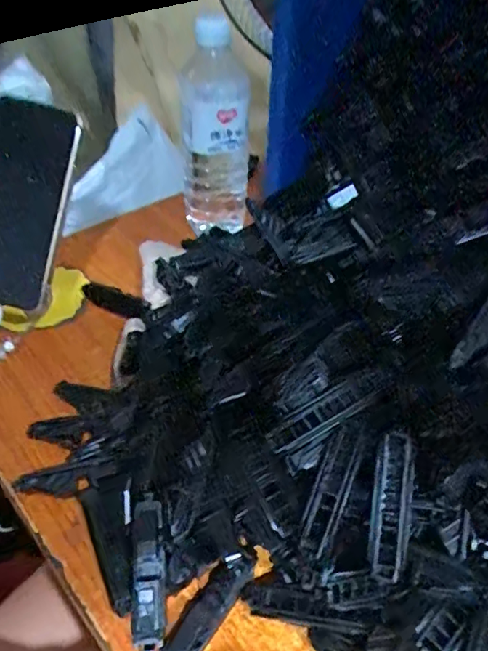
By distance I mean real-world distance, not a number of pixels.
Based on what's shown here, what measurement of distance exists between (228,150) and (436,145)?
21.8cm

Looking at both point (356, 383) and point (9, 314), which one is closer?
point (356, 383)

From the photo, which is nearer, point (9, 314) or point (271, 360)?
point (271, 360)

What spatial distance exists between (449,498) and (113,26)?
119.8 cm

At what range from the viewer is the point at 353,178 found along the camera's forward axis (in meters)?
0.40

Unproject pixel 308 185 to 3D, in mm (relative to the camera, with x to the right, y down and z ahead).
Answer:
(50, -108, 408)

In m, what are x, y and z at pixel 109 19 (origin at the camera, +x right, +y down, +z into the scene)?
(-0.277, -0.631, 1.095)

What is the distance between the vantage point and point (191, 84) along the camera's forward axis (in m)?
0.53

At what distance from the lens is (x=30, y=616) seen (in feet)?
1.28

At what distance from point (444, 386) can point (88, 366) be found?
11.10 inches

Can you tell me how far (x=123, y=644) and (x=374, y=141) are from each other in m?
0.38

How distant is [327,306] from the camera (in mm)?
346

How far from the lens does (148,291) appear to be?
1.585 feet

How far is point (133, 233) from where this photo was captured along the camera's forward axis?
0.60m

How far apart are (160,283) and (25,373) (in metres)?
0.14

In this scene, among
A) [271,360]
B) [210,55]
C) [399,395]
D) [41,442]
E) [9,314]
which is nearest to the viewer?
[399,395]

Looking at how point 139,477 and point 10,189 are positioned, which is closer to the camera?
point 139,477

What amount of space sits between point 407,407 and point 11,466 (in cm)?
27.6

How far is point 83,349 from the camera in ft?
1.46

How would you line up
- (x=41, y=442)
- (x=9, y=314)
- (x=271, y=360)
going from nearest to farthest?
(x=271, y=360)
(x=41, y=442)
(x=9, y=314)

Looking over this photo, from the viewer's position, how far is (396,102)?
1.353 feet

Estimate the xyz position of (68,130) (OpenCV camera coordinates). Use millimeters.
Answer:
(-152, -169, 461)

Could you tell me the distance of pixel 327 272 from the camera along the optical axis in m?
0.36
